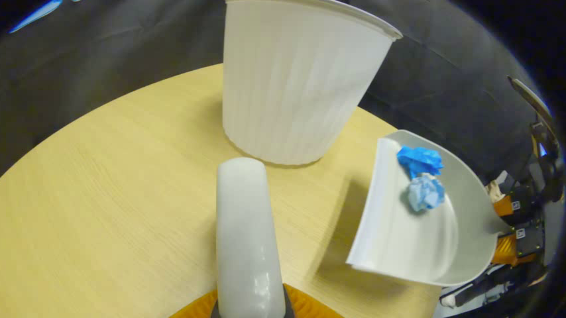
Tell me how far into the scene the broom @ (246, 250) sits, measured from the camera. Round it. 11 centimeters
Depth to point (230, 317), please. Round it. 8 centimeters
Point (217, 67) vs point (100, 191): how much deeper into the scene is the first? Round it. 33 centimeters
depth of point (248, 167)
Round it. 15 centimeters
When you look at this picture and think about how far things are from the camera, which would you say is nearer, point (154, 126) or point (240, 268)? point (240, 268)
